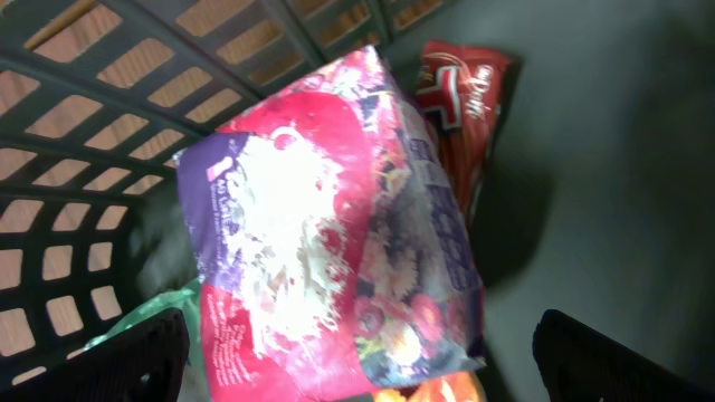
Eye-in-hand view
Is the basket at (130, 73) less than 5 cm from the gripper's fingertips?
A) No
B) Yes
A
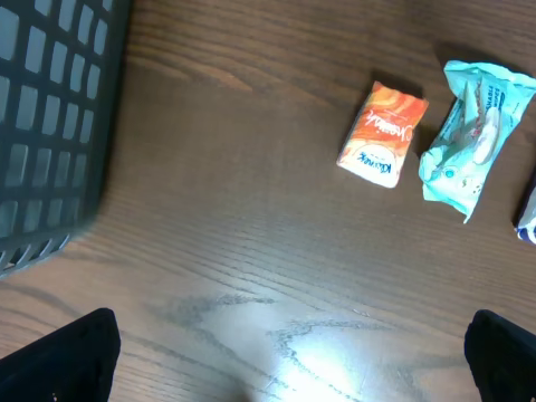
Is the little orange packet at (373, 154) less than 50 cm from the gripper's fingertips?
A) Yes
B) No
A
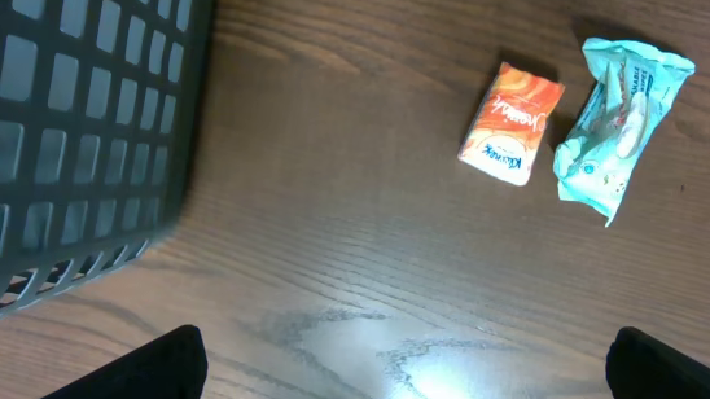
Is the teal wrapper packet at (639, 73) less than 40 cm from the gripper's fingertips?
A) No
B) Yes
B
